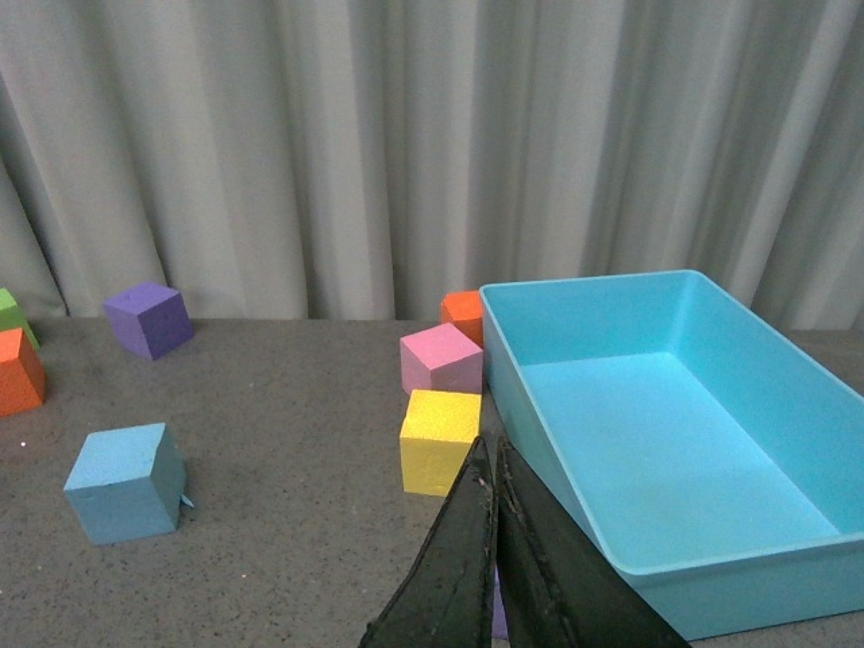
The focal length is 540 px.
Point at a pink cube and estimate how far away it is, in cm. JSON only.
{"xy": [440, 357], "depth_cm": 49.8}
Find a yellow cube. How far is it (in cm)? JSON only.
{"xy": [440, 439], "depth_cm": 39.8}
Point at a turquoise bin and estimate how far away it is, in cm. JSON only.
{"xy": [729, 594], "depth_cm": 29.8}
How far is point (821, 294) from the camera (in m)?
0.66
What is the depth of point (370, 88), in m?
0.55
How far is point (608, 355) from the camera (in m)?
0.60
